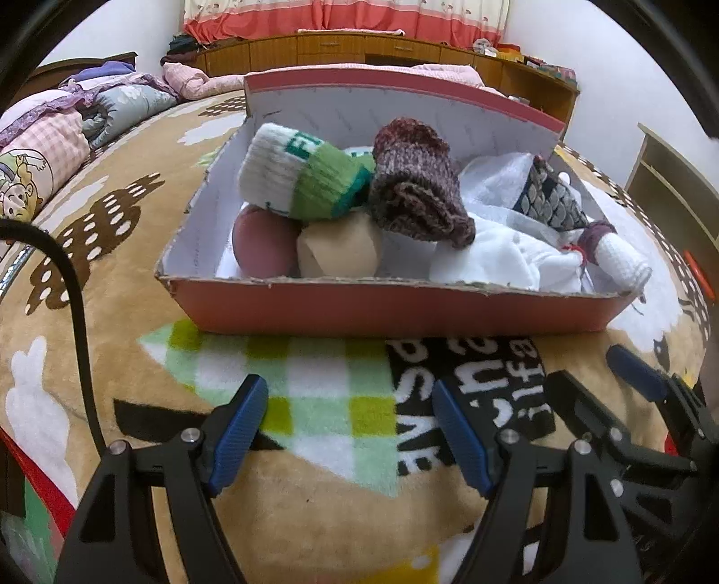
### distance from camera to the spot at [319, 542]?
3.5 in

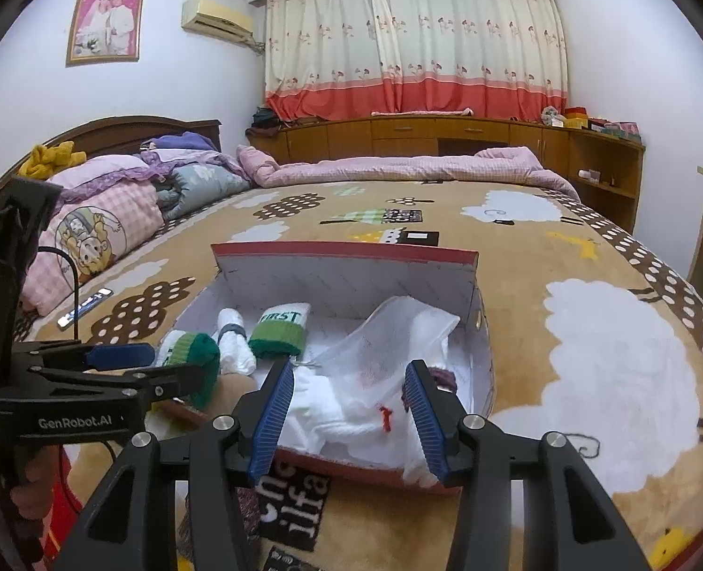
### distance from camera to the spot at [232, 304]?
13.4 in

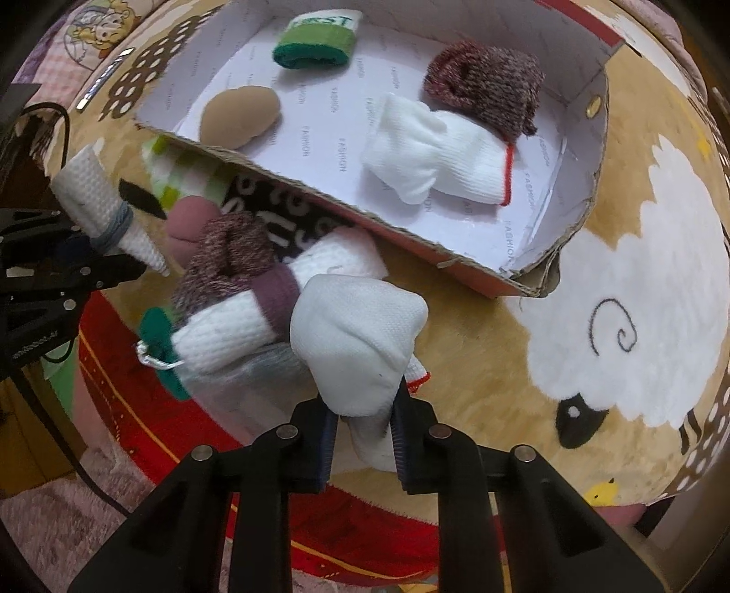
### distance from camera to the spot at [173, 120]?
6.1 in

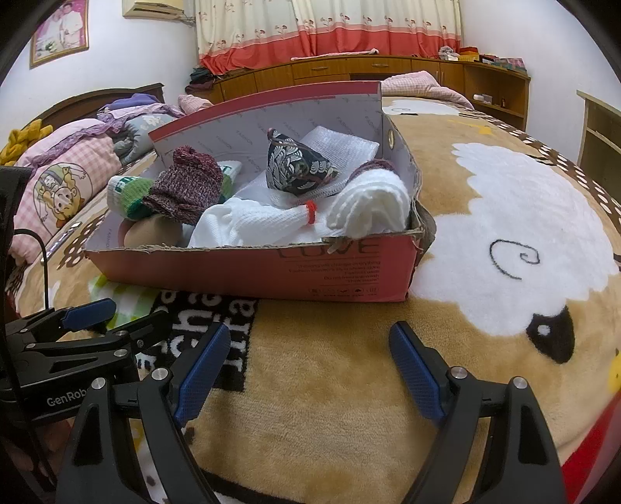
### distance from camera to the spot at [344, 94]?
6.9 in

